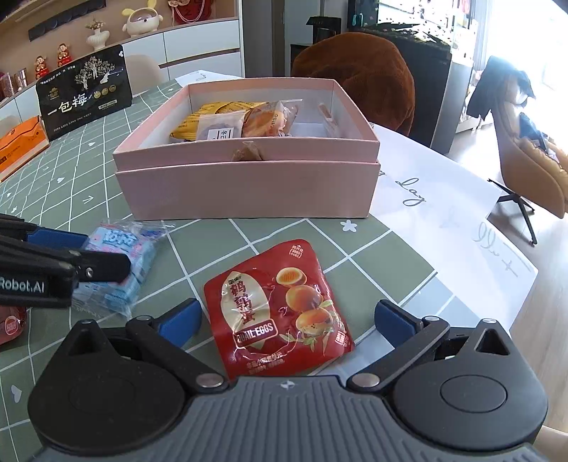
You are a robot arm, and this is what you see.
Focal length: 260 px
**Locate an open pink box with one point. (Use "can't see it" if it's out of view.)**
(249, 188)

**Point (411, 348) or the black gift box, farther from camera? (Use "can't see it" if it's out of view.)**
the black gift box

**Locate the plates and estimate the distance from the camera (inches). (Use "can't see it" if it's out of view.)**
can't see it

**Camera distance of the red quail-egg packet (inches)? (Use "can't see it" if it's out of view.)**
5.4 inches

